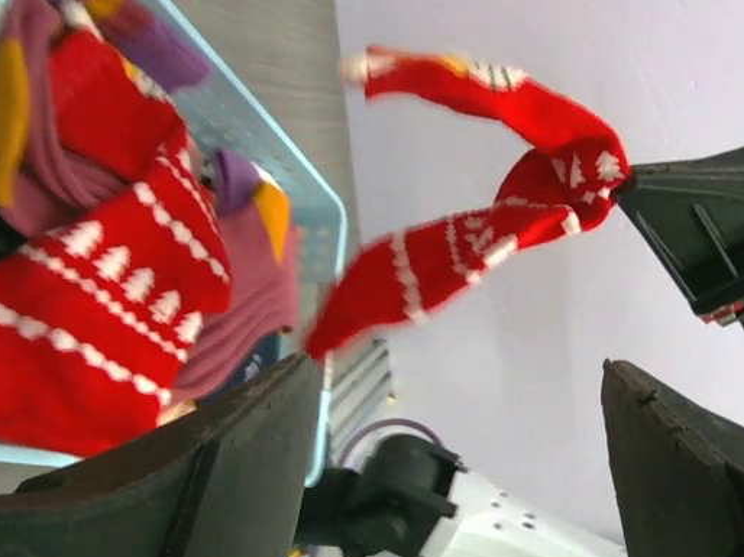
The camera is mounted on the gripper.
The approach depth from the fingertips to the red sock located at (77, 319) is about 5.9 cm.
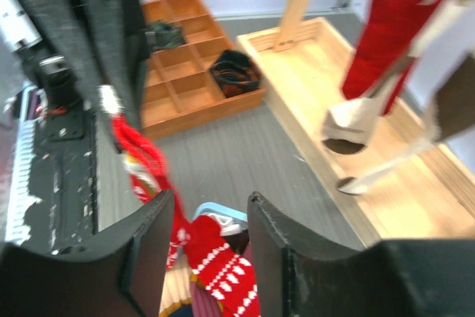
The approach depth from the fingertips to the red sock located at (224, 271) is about 4.2 cm.
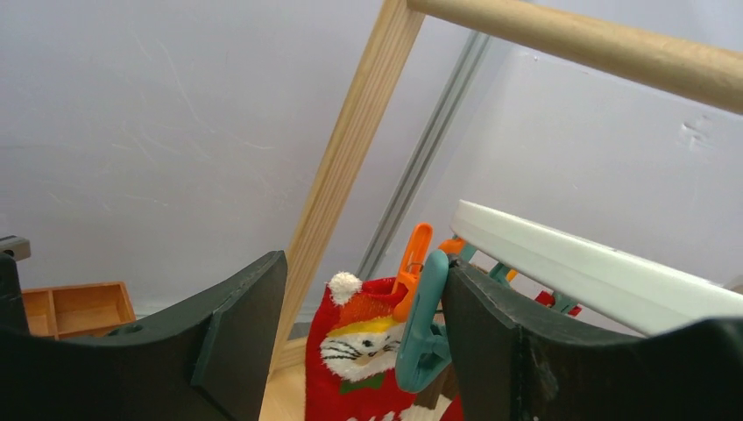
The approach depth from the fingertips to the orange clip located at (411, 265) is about 3.3 cm.
